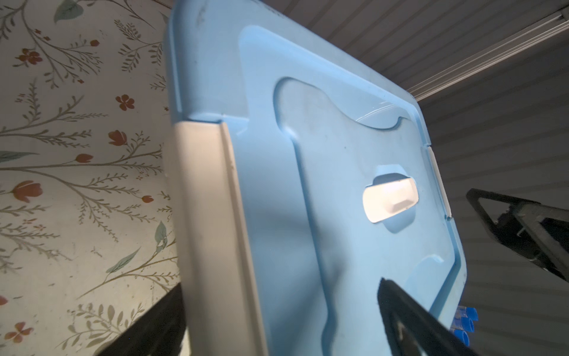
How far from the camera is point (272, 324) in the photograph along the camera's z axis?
88 mm

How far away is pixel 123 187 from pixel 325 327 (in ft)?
0.710

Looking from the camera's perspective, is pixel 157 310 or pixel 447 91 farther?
pixel 447 91

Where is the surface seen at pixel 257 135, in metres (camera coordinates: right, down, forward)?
(-0.013, -0.020, 0.097)

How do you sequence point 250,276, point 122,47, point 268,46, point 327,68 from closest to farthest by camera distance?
point 250,276
point 268,46
point 327,68
point 122,47

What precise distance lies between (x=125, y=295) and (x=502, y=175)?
0.808m

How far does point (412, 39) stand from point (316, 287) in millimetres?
576

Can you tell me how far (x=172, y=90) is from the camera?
0.252ft

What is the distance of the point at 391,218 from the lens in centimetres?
16.5

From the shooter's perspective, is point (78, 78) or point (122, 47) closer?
point (78, 78)

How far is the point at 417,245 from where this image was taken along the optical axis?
186 mm

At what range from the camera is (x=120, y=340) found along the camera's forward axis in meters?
0.062

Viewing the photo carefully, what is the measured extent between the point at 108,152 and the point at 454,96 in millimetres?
830

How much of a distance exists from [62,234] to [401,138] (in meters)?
0.331

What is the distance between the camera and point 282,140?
10.6 centimetres

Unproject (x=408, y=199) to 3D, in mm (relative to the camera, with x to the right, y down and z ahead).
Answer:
(119, 19, 192)

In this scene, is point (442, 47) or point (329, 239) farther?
point (442, 47)

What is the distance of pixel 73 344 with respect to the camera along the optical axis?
158mm

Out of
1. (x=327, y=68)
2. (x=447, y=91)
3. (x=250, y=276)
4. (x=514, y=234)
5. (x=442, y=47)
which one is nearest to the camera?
(x=250, y=276)

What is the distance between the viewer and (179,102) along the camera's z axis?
7.5 centimetres

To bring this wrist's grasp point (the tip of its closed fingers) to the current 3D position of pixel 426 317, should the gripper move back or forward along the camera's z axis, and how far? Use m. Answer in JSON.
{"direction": "back", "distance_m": 0.024}

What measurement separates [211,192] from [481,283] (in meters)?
0.799

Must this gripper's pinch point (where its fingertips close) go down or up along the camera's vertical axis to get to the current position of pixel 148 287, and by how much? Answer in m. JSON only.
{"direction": "down", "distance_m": 0.049}

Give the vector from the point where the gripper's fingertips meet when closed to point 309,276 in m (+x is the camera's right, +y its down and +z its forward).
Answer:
(0.014, -0.003, 0.011)

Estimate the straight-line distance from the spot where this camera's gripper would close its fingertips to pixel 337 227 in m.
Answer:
0.049

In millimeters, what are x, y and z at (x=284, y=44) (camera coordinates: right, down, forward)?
(0, -73, 117)

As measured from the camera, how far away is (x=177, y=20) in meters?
0.081
